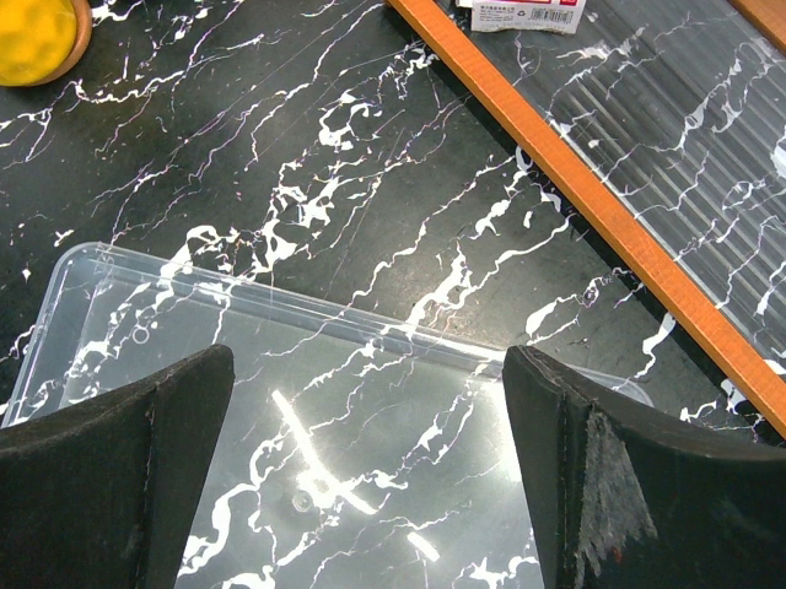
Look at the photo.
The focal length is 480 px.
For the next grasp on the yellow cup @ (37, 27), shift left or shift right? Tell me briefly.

The yellow cup @ (37, 27) is positioned to the gripper's left.

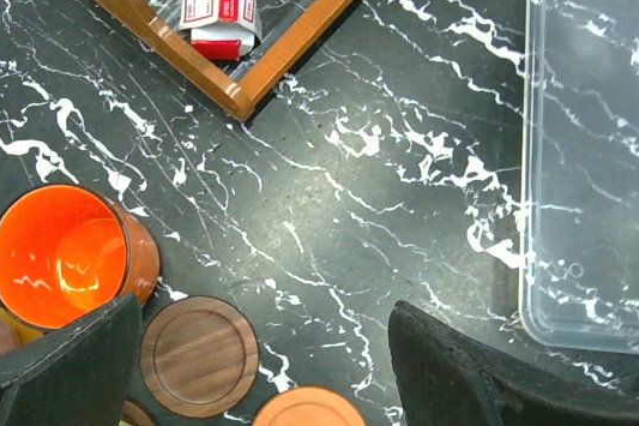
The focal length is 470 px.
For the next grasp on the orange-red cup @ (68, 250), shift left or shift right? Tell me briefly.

The orange-red cup @ (68, 250) is positioned to the gripper's left.

